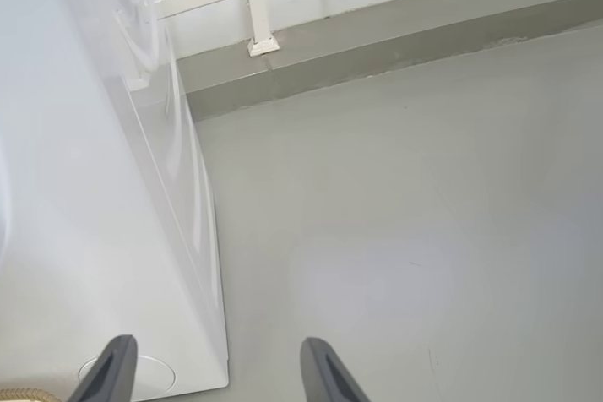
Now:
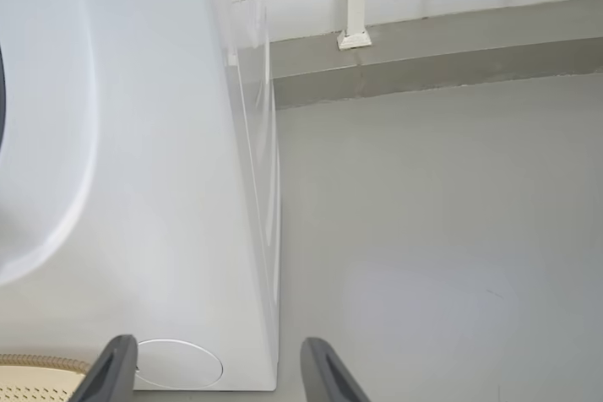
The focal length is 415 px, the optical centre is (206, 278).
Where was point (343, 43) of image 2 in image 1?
[253, 50]
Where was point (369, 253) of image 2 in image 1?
[301, 243]
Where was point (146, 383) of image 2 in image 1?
hidden
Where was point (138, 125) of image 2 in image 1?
[45, 159]
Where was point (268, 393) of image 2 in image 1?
[223, 389]
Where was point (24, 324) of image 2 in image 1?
out of view
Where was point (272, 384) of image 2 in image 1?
[223, 381]
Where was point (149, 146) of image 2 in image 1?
[58, 176]
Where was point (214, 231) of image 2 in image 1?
[136, 245]
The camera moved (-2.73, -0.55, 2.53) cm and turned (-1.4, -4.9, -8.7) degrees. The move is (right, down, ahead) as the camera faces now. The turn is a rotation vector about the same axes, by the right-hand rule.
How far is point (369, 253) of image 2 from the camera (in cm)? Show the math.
Match in image 1: (301, 243)
Lens distortion: small
Without the rotation = (301, 243) rotated by (1.4, 4.9, 8.7) degrees = (344, 250)
Disparity in x = 344 - 369 = -25 px
Pixels from centre = 344 - 206 = 138 px
Depth = (focal length * move right - pixels from centre * move ahead) / disparity = (415 * (-2.73) - 138 * 2.53) / (-25) = (-1132.95 - 349.14) / (-25) = -1482.09 / (-25) = 59.3 cm
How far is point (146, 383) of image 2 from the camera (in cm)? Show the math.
Match in image 1: hidden, so can't triangulate
Estimated depth: about 48.5 cm
